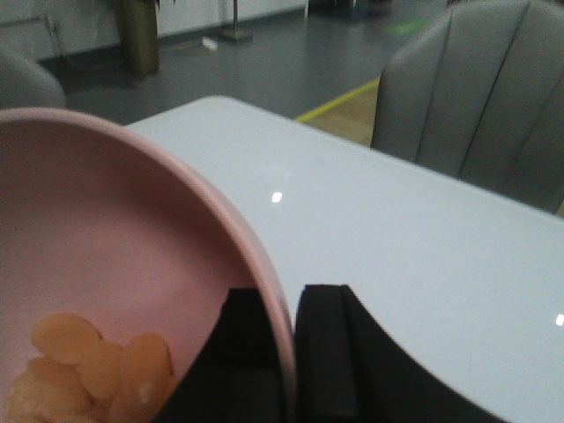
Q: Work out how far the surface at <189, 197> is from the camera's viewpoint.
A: roughly 5 inches
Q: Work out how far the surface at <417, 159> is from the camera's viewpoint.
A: roughly 44 inches
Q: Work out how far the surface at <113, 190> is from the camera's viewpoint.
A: roughly 5 inches
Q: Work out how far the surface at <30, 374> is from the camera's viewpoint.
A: roughly 6 inches
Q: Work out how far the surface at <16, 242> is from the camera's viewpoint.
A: roughly 6 inches
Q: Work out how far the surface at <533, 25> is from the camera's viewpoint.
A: roughly 37 inches
